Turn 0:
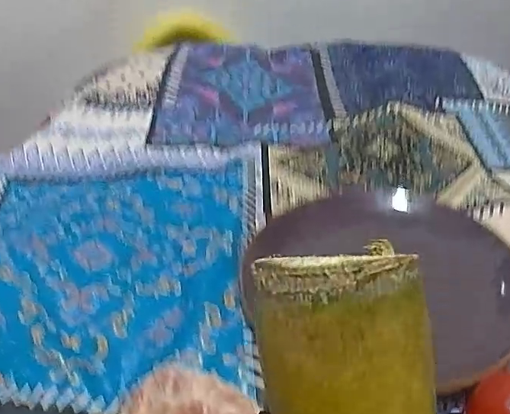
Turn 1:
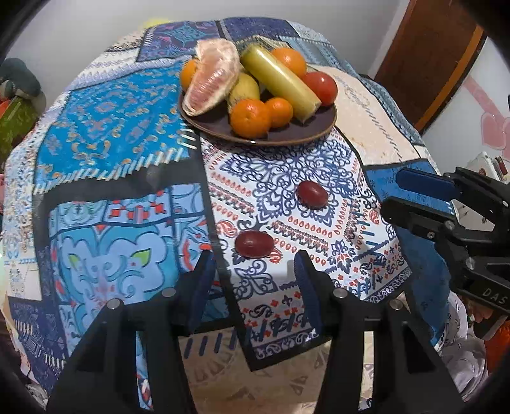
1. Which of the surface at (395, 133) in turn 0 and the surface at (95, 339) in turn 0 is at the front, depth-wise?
It looks like the surface at (95, 339) in turn 0 is nearer.
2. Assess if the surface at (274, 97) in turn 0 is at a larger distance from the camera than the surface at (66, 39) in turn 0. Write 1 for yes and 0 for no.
0
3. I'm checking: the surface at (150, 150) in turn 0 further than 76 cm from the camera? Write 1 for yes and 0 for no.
0
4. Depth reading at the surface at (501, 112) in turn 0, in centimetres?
Roughly 54.1 cm.
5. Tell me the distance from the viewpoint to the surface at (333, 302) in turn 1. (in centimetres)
7.1 cm, roughly.
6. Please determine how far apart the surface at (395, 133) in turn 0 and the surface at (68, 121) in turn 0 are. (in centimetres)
Somewhere around 35.5 cm.
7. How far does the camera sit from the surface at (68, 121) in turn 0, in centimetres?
Its depth is about 49.2 cm.
